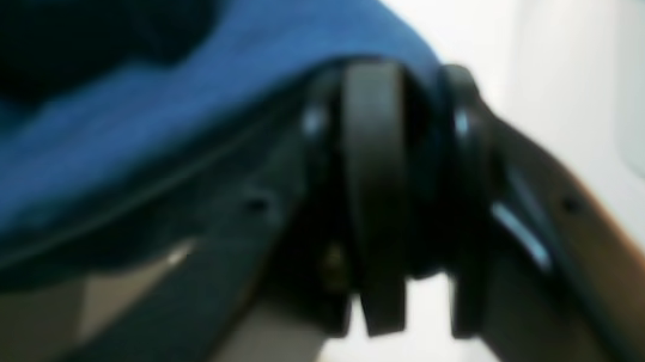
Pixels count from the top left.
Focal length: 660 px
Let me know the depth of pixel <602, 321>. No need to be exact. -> 6 centimetres
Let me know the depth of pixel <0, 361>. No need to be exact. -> 29 centimetres
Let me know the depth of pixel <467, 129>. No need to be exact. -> 9 centimetres
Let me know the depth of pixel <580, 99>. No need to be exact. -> 46 centimetres
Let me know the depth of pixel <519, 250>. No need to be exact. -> 8 centimetres
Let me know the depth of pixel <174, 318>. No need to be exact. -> 7 centimetres
